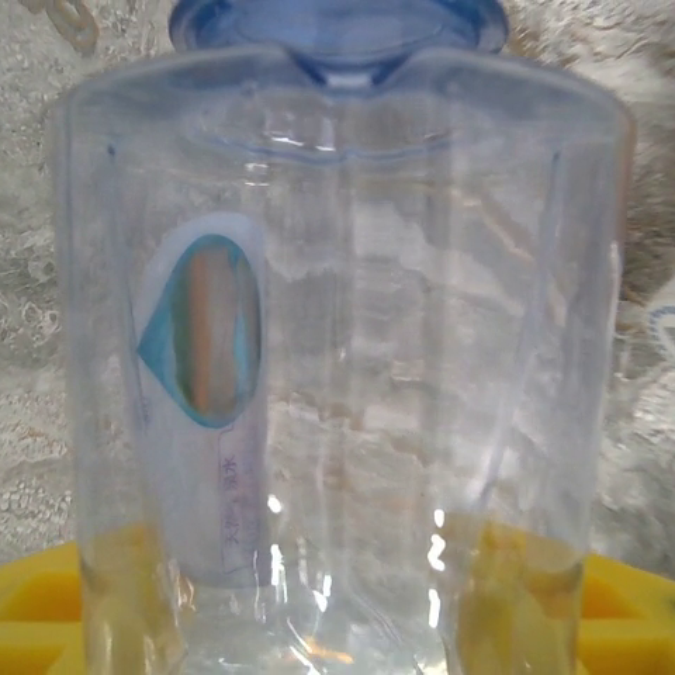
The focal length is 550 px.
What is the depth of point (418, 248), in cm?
16.0
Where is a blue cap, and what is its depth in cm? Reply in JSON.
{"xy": [339, 31], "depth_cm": 15.9}
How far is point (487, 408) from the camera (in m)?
0.163
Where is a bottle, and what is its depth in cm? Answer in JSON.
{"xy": [339, 217], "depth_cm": 15.8}
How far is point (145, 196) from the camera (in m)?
0.154
